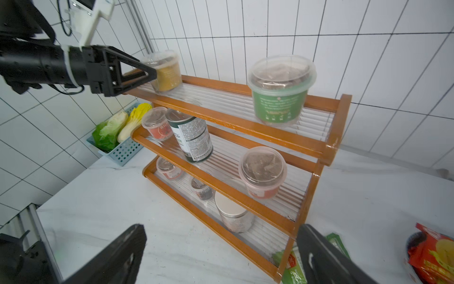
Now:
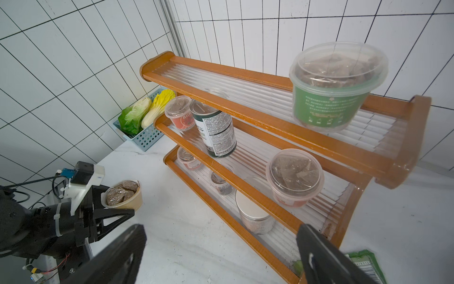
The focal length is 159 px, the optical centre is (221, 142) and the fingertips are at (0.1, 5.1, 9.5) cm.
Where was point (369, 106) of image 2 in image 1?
[311, 105]
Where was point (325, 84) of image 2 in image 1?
[272, 87]
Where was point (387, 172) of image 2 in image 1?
[323, 152]
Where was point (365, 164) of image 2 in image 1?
[308, 148]
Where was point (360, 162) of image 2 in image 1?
[305, 147]
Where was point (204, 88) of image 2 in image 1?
[179, 98]
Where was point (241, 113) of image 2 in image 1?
[212, 117]
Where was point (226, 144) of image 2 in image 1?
[202, 149]
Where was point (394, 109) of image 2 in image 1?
[329, 106]
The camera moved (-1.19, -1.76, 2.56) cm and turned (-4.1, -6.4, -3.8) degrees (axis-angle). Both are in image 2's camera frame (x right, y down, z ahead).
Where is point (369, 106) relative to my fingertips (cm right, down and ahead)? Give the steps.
Same point in image 1: (311, 105)
Lens distortion: small, but non-square pixels can throw off triangulation
Depth by eye ≈ 18.7 cm
Right of the camera ≈ 17.4 cm
Down from the camera ≈ -3.9 cm
Offset = (right, down, depth) − fingertips = (17.4, -3.9, 18.7) − (0.1, 5.1, 9.5) = (17.3, -9.0, 9.2) cm
Would closing now pinch that exact spot? no
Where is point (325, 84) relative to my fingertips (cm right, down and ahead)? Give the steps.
Same point in image 1: (272, 87)
Lens distortion: small
With the camera's turn undone = (272, 87) rotated by (4.1, 6.4, 3.8) degrees = (298, 75)
Parallax in x = 298 − 325 = -27 px
Pixels from centre = 298 − 221 = 77 px
Depth = (focal length × move right − pixels from centre × move ahead) ÷ parallax = (159 × (-1.19) − 77 × 2.56) ÷ (-27) = (-189.21 − 197.12) ÷ (-27) = -386.33 ÷ (-27) = 14.3 cm
Right of the camera ≈ 9.3 cm
Down from the camera ≈ -4.8 cm
Offset = (right, down, depth) − fingertips = (9.3, -4.8, 14.3) − (0.1, 5.1, 9.5) = (9.2, -9.9, 4.8) cm
Would closing now pinch that exact spot? no
